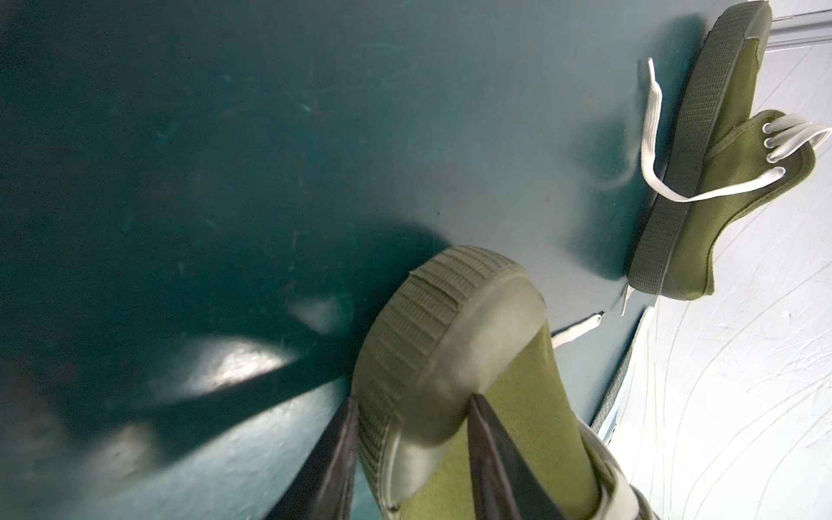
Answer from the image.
Input: Relative to the gripper, is the olive canvas shoe at (449, 323) on the left?
A: Yes
B: No
Output: B
Input: For this image, determine the depth of the olive canvas shoe at (449, 323).
A: 8.2 cm
B: 29.4 cm
C: 15.5 cm
Output: A
Input: How should the TCP move vertically in its camera image, up or down, to point straight at the olive canvas shoe at (449, 323)?
A: down
B: up
Output: B
